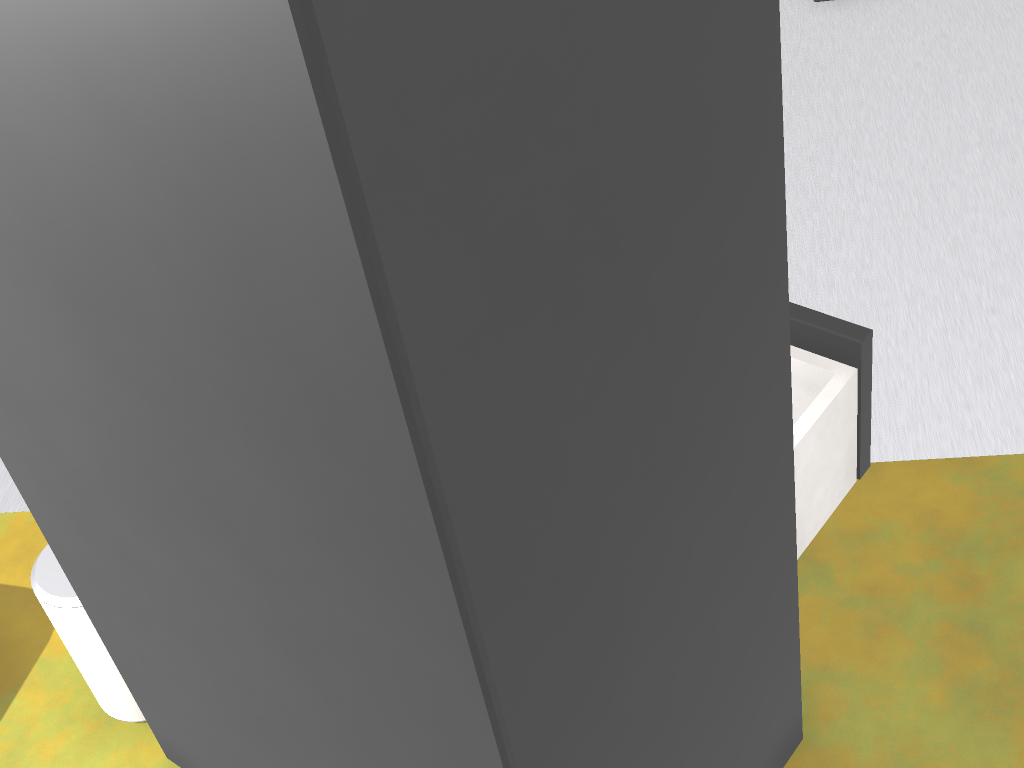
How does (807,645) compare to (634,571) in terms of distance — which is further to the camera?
(807,645)

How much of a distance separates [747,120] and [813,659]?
438 mm

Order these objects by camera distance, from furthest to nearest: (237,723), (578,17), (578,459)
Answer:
(237,723), (578,459), (578,17)

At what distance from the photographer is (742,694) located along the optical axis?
73.1cm

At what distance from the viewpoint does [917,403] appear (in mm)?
2058

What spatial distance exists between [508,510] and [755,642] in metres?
0.27

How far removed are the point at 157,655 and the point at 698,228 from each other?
1.293ft

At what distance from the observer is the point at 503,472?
0.48m

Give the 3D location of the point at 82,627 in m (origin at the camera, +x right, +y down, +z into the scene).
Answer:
(-0.248, 0.140, 0.847)

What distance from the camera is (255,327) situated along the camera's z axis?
1.501ft

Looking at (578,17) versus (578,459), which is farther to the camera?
(578,459)

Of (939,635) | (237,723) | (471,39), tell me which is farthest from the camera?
(939,635)

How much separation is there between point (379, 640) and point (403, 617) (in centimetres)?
3.3

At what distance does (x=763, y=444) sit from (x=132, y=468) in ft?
0.89

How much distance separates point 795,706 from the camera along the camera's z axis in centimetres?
80.5

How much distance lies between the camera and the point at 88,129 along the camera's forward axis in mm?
444

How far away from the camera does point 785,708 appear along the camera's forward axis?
792mm

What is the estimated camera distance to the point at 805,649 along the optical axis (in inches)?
34.64

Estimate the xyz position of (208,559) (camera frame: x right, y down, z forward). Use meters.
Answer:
(-0.128, 0.074, 0.620)

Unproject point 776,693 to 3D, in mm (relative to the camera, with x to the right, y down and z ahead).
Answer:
(139, 163, 772)

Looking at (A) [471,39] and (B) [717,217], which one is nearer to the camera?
(A) [471,39]

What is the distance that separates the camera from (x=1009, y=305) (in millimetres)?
2176

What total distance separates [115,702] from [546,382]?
524 mm
